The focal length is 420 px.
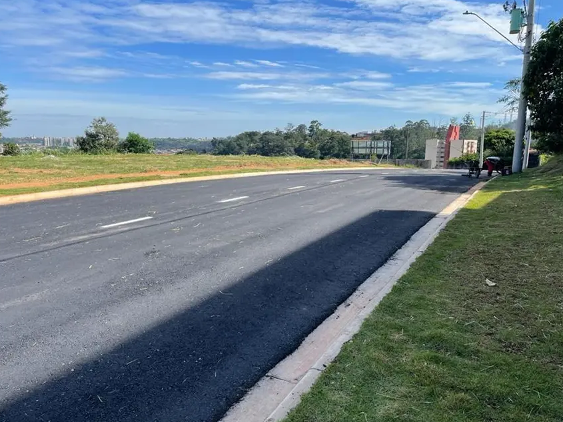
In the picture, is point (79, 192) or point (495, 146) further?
point (495, 146)

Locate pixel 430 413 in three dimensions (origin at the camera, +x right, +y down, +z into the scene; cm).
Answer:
(91, 124, 256)

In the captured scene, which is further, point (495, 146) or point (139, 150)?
point (495, 146)

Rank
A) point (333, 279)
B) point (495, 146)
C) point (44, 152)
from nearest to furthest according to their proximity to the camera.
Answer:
point (333, 279)
point (44, 152)
point (495, 146)

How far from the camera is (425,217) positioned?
9.85 m

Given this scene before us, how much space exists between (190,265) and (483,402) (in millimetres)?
4345

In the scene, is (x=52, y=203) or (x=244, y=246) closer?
(x=244, y=246)

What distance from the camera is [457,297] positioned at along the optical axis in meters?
4.36

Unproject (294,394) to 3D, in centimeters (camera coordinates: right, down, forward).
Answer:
(9, 125, 287)

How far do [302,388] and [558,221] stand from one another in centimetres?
693

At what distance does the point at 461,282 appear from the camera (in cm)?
480

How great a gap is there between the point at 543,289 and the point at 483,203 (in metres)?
6.78

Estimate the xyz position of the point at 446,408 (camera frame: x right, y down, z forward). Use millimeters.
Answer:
(1027, 1227, 2589)

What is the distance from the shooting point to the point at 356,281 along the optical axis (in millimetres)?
5418

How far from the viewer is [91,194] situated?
47.7 feet

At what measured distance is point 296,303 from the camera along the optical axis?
15.3 ft

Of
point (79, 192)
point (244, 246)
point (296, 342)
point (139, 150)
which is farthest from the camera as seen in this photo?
point (139, 150)

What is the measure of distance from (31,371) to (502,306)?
4.19 m

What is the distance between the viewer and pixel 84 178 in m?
18.1

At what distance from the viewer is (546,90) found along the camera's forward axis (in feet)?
63.4

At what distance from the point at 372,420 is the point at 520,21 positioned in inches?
996

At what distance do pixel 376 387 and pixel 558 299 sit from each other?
2.55 m

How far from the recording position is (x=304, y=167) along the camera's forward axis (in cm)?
3228
